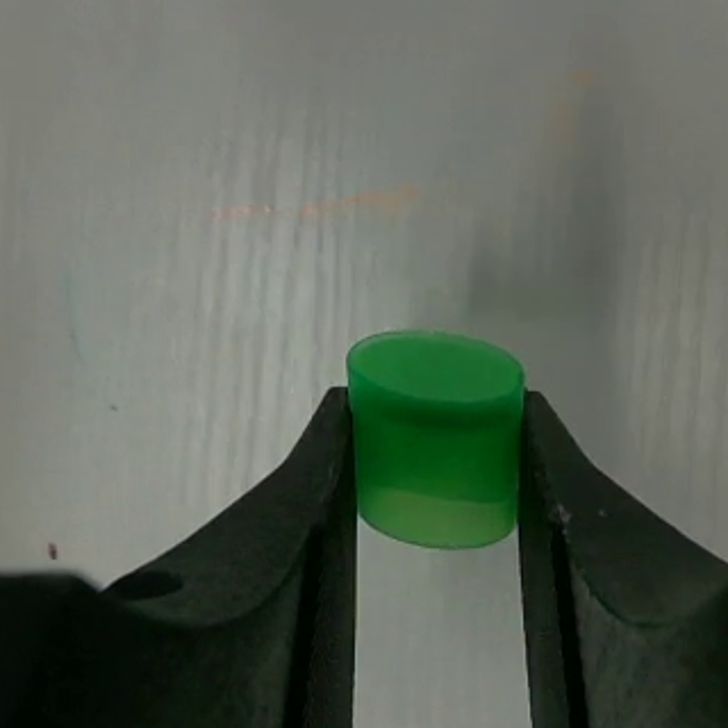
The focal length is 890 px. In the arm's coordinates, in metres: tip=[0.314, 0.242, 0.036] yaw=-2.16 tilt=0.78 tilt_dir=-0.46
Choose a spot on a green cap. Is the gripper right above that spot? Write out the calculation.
Green cap: at (435, 394)
Spot straight below the gripper: (441, 412)
Offset right in the image ≈ 0.001 m
Offset up in the image ≈ 0.007 m
Image right, in the arm's axes = (cos(yaw), sin(yaw)) = (cos(-2.16), sin(-2.16)) = (-0.556, -0.831)
Image up, in the arm's axes = (-sin(yaw), cos(yaw)) = (0.831, -0.556)
Move = offset right · image right + offset up · image up = 0.001 · (-0.556, -0.831) + 0.007 · (0.831, -0.556) = (0.005, -0.005) m
New position = tip + move = (0.314, 0.242) + (0.005, -0.005) = (0.319, 0.237) m
Length of the move = √(0.005² + (-0.005)²) = 0.007 m
Lined up (within 0.02 m)? 0.007 < 0.02, so yes
